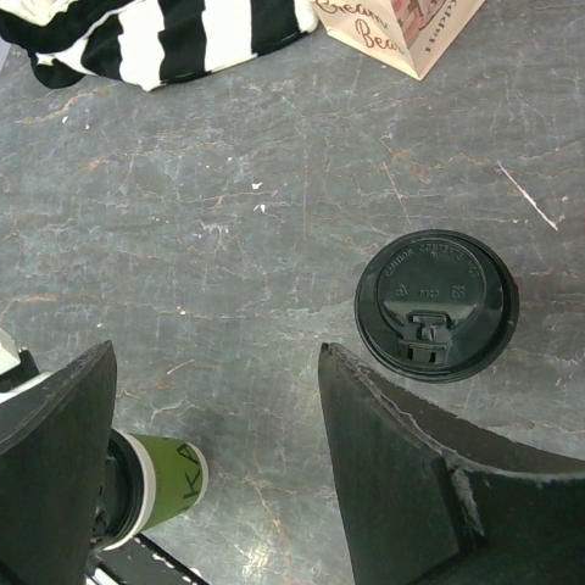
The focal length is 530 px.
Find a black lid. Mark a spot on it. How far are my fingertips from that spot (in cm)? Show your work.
Where the fingertips would meet: at (215, 353), depth ≈ 15.0 cm
Black lid: at (438, 293), depth ≈ 29.8 cm
Forward = object depth − fingertip depth = 29.8 − 15.0 = 14.8 cm
Right of the fingertips ≈ 12.4 cm
Down from the fingertips ≈ -1.7 cm
Total distance = √(forward² + right² + down²) = √(14.8² + 12.4² + (-1.7)²) = 19.4 cm
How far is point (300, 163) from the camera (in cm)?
49.4
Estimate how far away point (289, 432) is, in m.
0.447
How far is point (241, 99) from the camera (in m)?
0.544
